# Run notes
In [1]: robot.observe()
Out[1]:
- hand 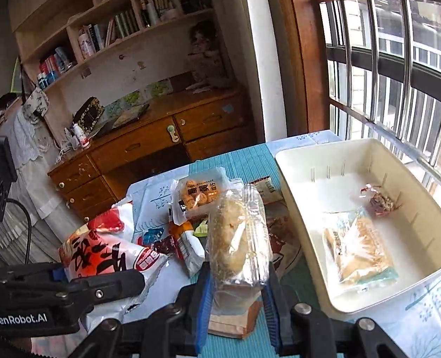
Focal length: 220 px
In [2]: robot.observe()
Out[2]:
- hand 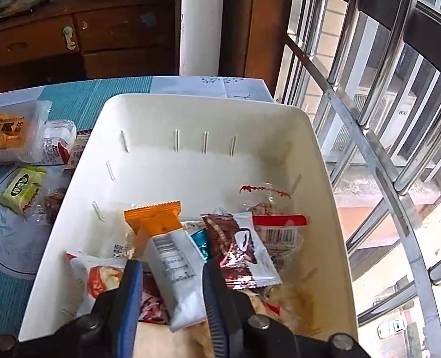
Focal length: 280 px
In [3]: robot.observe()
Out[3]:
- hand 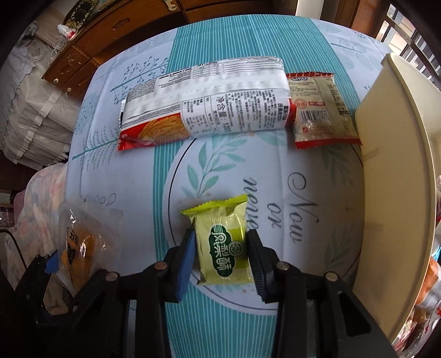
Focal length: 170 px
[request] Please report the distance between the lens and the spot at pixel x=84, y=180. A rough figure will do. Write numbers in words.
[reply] Eighteen centimetres
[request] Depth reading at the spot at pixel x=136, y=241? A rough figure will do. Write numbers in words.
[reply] Fifteen centimetres
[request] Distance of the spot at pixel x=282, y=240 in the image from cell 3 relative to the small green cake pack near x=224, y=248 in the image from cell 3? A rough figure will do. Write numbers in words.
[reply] Six centimetres
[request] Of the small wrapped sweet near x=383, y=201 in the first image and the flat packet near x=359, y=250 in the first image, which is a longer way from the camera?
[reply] The small wrapped sweet
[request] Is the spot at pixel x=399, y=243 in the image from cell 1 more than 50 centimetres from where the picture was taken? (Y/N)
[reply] N
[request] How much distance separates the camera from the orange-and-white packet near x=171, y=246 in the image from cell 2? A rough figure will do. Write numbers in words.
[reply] Twenty-one centimetres
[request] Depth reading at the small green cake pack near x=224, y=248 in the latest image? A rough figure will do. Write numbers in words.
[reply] Ten centimetres
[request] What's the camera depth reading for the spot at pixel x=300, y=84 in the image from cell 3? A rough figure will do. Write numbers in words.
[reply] Twelve centimetres
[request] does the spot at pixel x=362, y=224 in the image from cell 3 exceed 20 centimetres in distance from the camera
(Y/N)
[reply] N
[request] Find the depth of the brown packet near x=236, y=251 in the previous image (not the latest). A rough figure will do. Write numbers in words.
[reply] Twenty-three centimetres
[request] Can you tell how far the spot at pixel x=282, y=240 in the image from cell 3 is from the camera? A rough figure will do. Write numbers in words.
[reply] Thirteen centimetres
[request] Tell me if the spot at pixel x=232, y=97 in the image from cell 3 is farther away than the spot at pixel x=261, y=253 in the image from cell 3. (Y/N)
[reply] Y
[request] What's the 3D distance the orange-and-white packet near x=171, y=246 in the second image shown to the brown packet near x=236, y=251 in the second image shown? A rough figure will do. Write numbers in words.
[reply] Six centimetres
